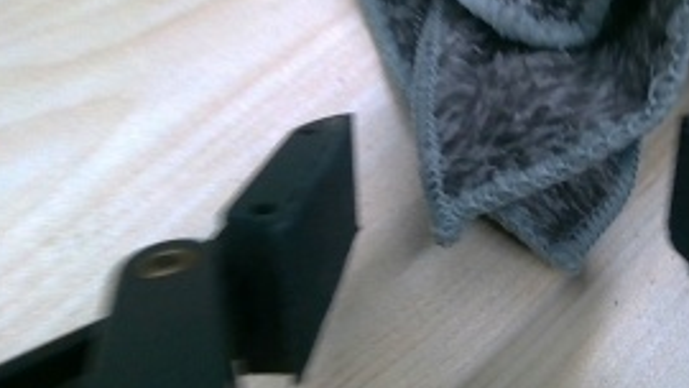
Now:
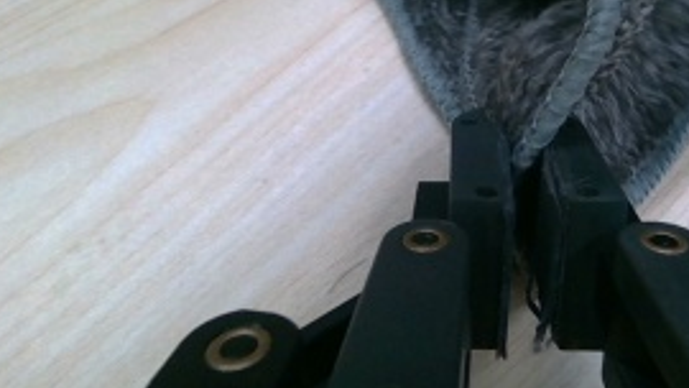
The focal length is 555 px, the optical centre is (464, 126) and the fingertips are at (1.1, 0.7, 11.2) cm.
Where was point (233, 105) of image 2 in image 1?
[211, 108]
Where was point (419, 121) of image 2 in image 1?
[391, 131]
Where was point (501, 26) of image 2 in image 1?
[473, 52]
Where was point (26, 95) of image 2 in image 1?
[2, 90]
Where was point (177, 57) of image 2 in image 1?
[156, 59]
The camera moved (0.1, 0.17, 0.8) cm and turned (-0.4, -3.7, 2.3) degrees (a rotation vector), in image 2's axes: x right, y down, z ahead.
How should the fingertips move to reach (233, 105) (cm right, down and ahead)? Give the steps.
Match in image 1: (211, 108)
Lens distortion: small
Without the rotation = (211, 108) rotated by (0.4, 3.7, -2.3) degrees = (252, 114)
Parallax in x = 252 - 233 = 19 px
Pixels from centre = 252 - 464 = -212 px
Depth = (focal length · move right - pixels from centre · move ahead) / parallax = (555 · 0.1 - (-212) · 0.8) / 19 = (55.5 - (-169.6)) / 19 = 225.1 / 19 = 11.8 cm
Right of the camera = (x - centre x) · depth / focal length = (233 - 464) · 11.8 / 555 = -4.9 cm
Down from the camera = (y - centre y) · depth / focal length = (105 - 126) · 11.8 / 555 = -0.4 cm
From the fingertips = (right, down, depth) - fingertips = (-4.9, -0.4, 11.8) - (1.1, 0.7, 11.2) = (-6.0, -1.1, 0.6) cm
Would closing now pinch that exact spot? no
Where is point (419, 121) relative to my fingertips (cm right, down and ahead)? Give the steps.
Match in image 1: (391, 131)
Lens distortion: small
Without the rotation = (391, 131) rotated by (0.4, 3.7, -2.3) degrees = (427, 129)
Parallax in x = 427 - 419 = 8 px, too small to triangulate
Estimated depth ≈ 11.7 cm
Right of the camera = (x - centre x) · depth / focal length = (419 - 464) · 11.7 / 555 = -0.9 cm
Down from the camera = (y - centre y) · depth / focal length = (121 - 126) · 11.7 / 555 = -0.1 cm
From the fingertips = (right, down, depth) - fingertips = (-0.9, -0.1, 11.7) - (1.1, 0.7, 11.2) = (-2.0, -0.8, 0.5) cm
Would closing now pinch that exact spot? maybe
